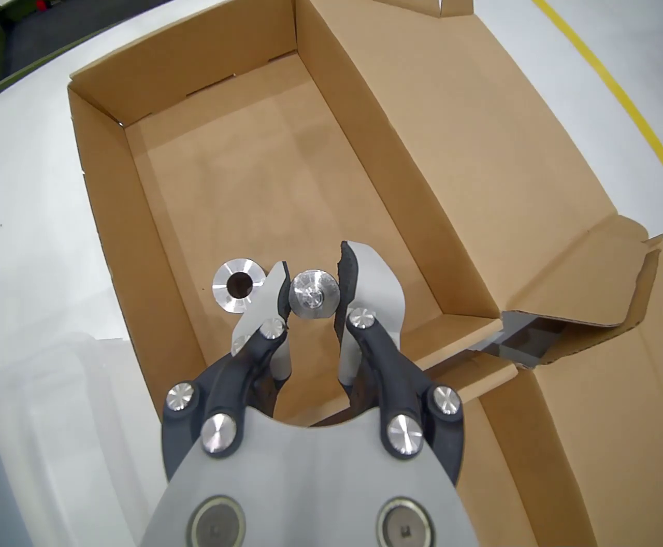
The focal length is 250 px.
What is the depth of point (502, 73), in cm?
27.2
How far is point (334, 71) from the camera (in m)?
0.207
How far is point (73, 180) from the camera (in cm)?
24.8
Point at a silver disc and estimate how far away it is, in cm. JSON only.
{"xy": [238, 279], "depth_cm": 17.5}
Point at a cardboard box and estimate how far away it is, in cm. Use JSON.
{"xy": [394, 130], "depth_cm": 16.9}
